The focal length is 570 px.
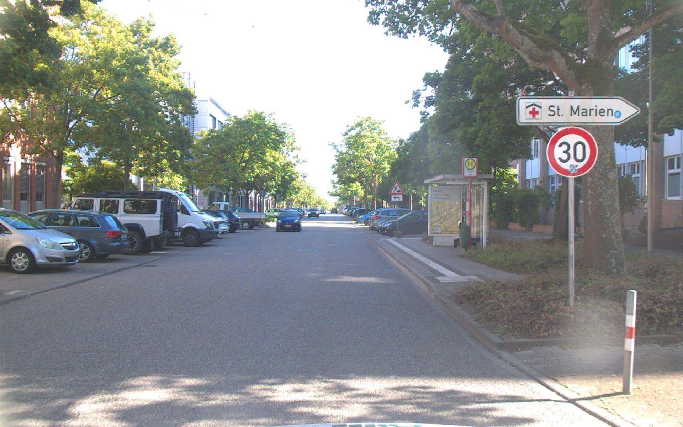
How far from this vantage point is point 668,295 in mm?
7028

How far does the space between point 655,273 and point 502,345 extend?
3.53 meters

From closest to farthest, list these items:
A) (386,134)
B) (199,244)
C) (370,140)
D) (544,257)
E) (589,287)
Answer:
(589,287), (544,257), (199,244), (370,140), (386,134)

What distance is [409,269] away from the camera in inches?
587

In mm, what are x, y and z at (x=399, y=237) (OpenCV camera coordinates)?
(2561, 1304, 28109)

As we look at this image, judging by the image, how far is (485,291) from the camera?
29.5 ft

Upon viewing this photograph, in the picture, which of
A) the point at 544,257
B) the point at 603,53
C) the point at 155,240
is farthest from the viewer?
the point at 155,240

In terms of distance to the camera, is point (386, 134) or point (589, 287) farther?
point (386, 134)

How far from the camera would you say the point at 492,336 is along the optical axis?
7018mm

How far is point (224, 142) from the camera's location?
47.8m

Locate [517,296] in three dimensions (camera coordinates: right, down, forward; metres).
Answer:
(2.23, 1.07, 7.49)

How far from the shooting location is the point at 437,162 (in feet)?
116

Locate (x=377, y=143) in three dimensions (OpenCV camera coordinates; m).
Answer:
(3.63, -7.39, 67.38)

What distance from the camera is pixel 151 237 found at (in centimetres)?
1943

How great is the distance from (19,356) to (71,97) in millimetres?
21727

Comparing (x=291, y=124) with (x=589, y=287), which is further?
(x=291, y=124)

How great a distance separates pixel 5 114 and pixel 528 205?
29161 mm

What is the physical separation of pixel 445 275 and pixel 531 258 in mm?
2416

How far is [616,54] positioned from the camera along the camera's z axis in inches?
348

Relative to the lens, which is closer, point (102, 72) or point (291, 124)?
point (102, 72)

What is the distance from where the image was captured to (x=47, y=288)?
37.4ft

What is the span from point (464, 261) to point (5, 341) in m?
11.7

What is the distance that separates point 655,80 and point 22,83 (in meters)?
17.3
